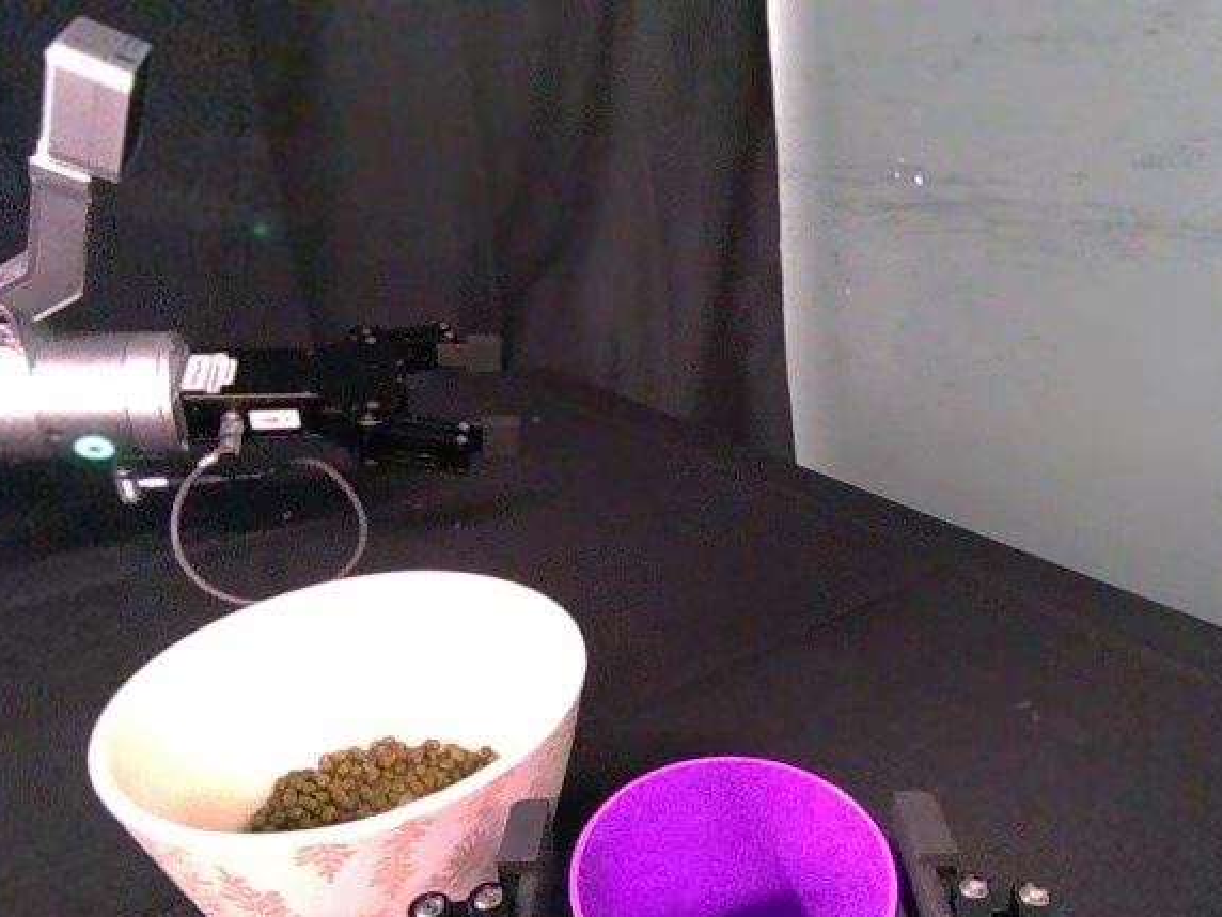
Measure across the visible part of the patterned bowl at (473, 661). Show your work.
Real size ≈ 12.8 cm
Edge pixels: (203, 913), (471, 575)
Apparent size = √((471 - 203)² + (913 - 575)²) = 431 px
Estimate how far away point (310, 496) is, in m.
0.580
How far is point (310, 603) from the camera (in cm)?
28.8
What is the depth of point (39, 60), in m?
0.652
